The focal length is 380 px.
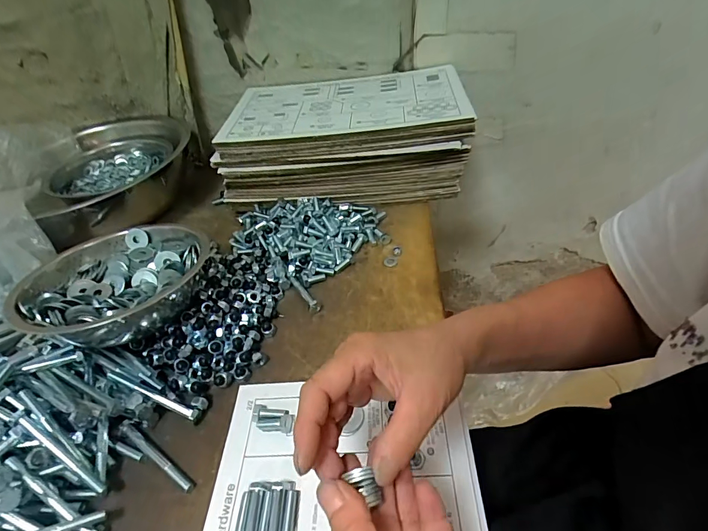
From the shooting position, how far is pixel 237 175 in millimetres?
607

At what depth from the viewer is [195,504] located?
342 mm

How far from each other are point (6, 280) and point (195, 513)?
0.471m

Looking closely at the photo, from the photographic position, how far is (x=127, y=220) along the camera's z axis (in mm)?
666

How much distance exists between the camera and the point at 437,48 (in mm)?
697

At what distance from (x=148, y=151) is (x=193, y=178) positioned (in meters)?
0.112

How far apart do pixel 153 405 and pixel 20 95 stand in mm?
694

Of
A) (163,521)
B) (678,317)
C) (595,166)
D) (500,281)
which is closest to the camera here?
(678,317)

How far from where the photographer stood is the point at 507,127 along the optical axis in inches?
32.13

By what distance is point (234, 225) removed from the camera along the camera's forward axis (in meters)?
0.653

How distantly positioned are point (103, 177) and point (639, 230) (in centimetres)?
84.4

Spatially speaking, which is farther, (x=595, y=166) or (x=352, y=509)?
(x=595, y=166)

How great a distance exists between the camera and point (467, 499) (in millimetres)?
316

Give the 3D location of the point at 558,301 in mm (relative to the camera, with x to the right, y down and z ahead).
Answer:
(167, 29, 314)

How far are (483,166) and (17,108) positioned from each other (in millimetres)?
938

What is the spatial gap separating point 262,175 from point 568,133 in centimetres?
69.8

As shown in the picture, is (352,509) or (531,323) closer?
(352,509)

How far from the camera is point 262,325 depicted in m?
0.467

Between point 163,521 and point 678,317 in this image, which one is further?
point 163,521

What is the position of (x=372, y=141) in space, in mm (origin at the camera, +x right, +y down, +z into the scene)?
(27, -182, 562)

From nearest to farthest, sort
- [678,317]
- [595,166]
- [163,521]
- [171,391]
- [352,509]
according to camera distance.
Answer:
[352,509], [678,317], [163,521], [171,391], [595,166]

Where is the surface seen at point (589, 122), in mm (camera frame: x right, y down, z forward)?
(522, -318, 852)

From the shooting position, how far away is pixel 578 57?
2.436 ft
